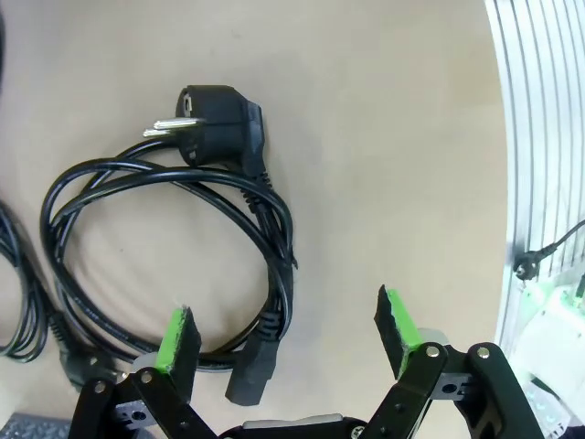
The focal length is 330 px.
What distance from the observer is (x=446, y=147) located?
0.18 metres

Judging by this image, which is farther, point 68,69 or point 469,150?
point 469,150

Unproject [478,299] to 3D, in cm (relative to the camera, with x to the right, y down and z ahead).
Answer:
(13.9, 5.7, 22.0)

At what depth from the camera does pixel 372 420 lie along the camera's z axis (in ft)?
0.23

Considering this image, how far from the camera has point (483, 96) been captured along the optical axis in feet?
0.57

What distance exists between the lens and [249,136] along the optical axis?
147 millimetres

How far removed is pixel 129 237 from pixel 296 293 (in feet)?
0.35

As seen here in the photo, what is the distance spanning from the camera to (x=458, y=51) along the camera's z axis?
0.16 metres

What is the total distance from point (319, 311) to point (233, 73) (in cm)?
15.1

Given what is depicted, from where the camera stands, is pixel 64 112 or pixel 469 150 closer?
pixel 64 112

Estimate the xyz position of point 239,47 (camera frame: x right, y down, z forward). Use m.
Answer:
(-0.029, -0.093, 0.155)

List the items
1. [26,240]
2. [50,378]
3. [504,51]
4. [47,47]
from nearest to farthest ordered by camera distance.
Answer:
[47,47]
[26,240]
[50,378]
[504,51]

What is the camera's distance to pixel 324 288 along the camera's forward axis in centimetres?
20.3

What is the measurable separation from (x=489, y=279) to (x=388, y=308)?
0.456ft

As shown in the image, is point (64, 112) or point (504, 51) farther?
point (504, 51)

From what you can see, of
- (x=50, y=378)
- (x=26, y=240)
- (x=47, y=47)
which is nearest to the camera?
(x=47, y=47)

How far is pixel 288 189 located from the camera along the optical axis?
18.2 centimetres

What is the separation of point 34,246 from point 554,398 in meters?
0.73

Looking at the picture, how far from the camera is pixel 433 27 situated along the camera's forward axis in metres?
0.16

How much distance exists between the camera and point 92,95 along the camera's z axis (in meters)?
0.15

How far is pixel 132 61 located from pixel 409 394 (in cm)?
19.4

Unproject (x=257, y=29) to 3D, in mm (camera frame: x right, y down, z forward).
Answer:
(-20, -102, 153)

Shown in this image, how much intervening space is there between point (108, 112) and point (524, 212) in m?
0.46
